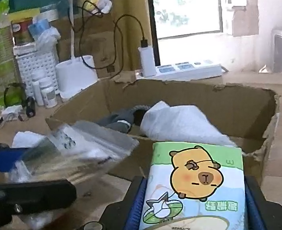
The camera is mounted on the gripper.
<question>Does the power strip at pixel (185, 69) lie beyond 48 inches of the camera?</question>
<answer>No</answer>
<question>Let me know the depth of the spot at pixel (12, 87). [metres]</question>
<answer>0.538 metres, roughly.</answer>
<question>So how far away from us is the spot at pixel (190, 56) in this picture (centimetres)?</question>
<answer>Looks like 245.7 centimetres.</answer>
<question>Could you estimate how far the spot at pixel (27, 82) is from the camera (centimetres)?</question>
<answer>I'd estimate 55.4 centimetres.</answer>
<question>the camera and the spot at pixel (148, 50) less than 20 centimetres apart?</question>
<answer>No</answer>
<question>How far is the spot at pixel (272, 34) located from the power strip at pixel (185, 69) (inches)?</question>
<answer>I'd say 91.4 inches.</answer>
